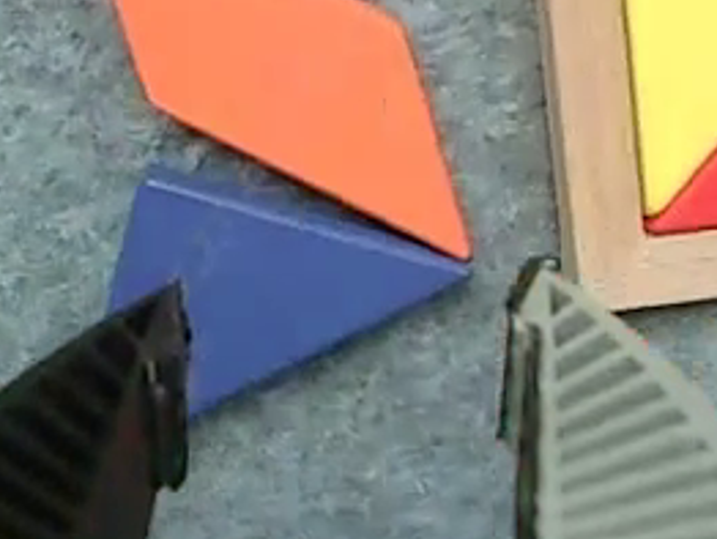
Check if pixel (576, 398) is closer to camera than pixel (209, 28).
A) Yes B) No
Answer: A
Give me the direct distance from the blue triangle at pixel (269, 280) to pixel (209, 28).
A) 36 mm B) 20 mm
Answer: A
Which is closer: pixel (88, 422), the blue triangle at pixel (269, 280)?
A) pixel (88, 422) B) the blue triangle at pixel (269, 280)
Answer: A
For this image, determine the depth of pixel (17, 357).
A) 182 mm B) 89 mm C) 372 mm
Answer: A
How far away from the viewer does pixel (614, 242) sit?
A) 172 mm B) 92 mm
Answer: A
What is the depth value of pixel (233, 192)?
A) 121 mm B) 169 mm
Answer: B
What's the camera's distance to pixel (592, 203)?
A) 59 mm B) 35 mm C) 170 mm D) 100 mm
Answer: C
